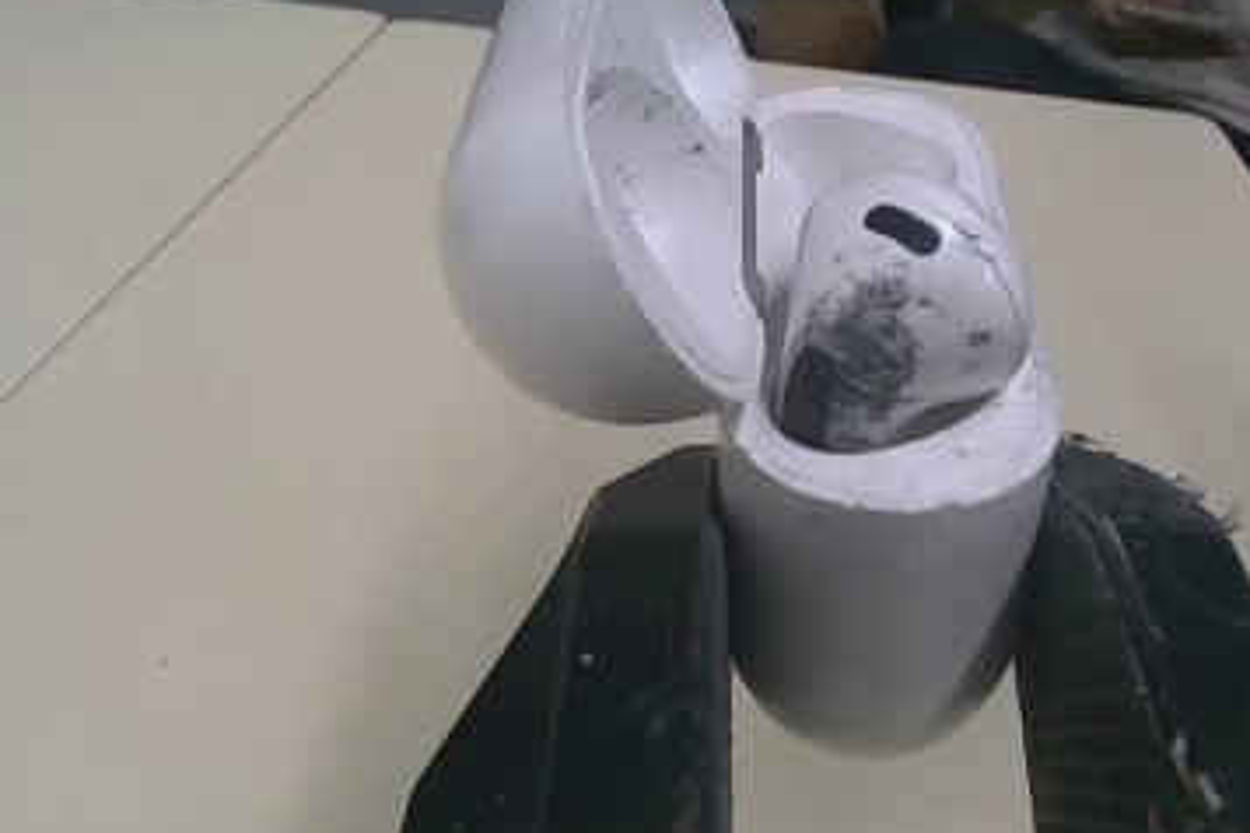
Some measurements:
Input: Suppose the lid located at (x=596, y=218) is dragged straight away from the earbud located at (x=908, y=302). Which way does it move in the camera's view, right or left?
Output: left
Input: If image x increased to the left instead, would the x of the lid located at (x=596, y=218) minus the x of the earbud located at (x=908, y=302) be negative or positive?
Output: positive
